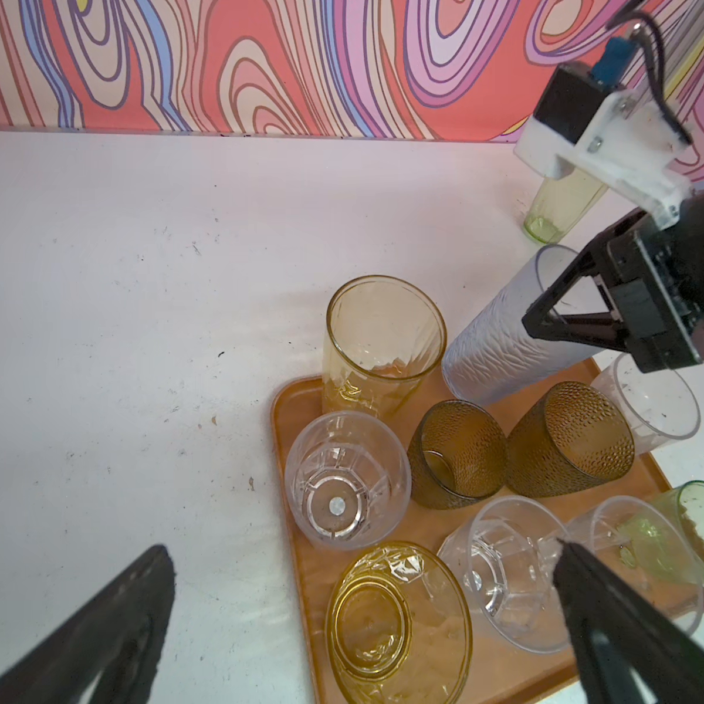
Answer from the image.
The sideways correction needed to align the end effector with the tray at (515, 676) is 115 mm right.
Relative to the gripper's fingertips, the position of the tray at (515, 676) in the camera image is lower.
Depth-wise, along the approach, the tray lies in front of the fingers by 98 mm.
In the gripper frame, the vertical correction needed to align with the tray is 254 mm down.
